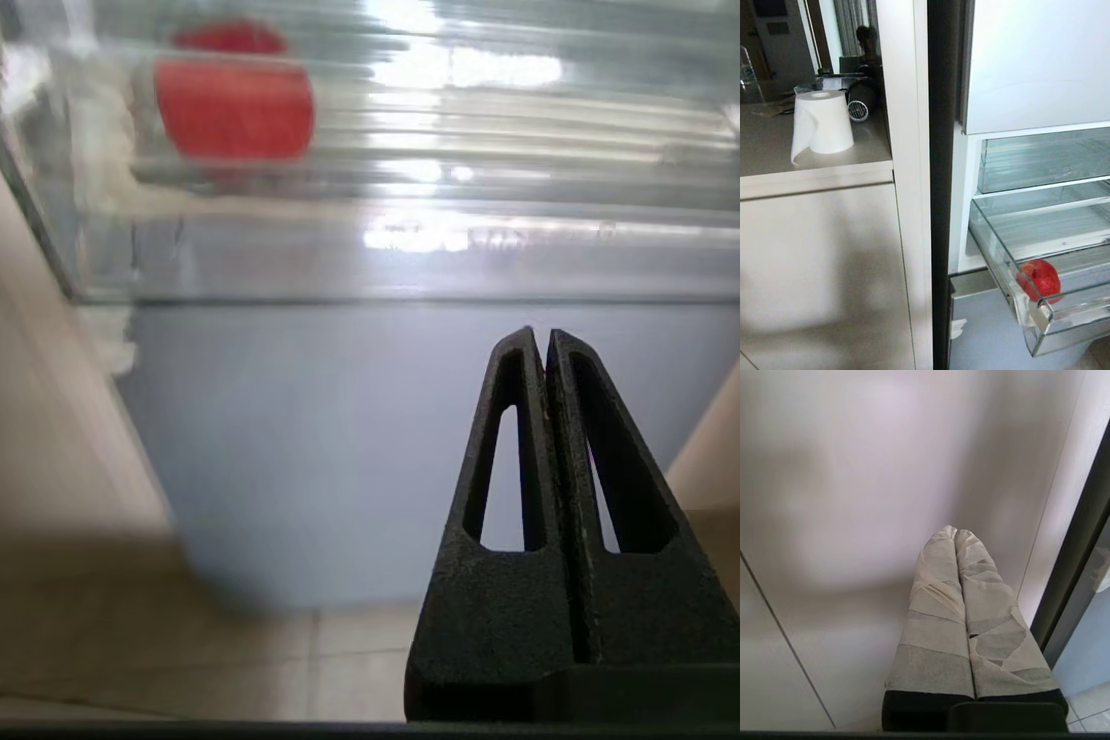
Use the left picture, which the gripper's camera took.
Along the camera's viewing axis, the spot at x=194, y=272 is 370 millimeters out.
Looking through the camera, the spot at x=84, y=207 is about 347 millimeters away.
The spot at x=36, y=159 sits 336 millimeters from the camera.
The spot at x=603, y=65 has a depth from the camera of 470 millimeters.
